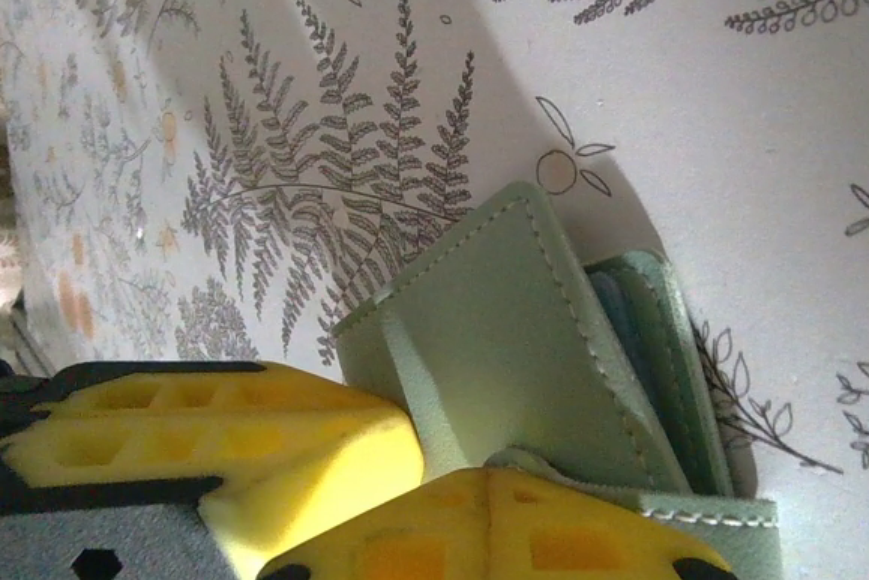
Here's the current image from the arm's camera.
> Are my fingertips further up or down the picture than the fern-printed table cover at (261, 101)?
down
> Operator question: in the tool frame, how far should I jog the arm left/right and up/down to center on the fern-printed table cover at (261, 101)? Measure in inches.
2.3 inches to the left, 1.9 inches up
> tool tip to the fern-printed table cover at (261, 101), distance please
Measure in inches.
4.5 inches
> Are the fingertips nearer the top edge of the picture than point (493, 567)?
yes
